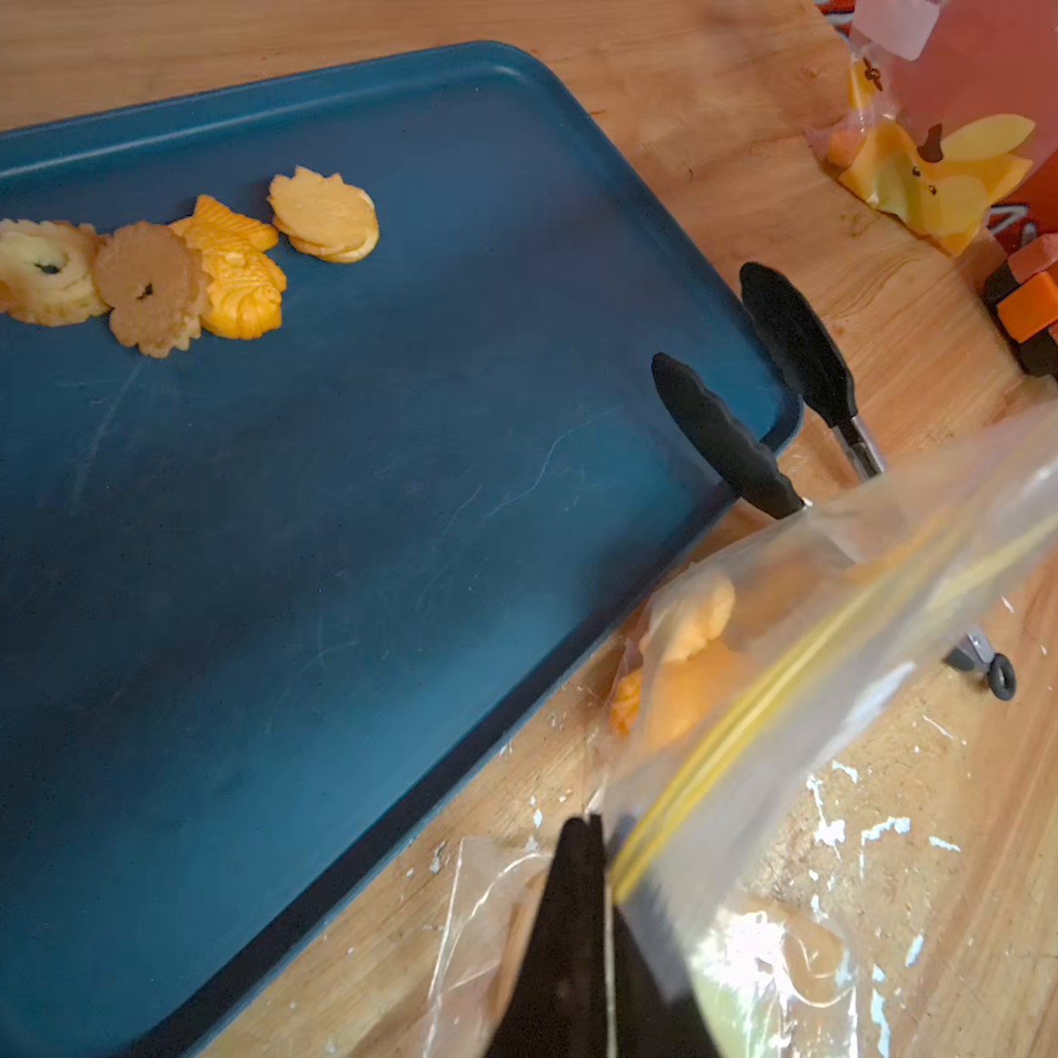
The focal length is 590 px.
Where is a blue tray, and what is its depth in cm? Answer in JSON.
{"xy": [162, 614], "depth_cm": 18.7}
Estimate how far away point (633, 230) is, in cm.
33.6
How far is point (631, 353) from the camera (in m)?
0.304
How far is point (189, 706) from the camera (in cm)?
18.2
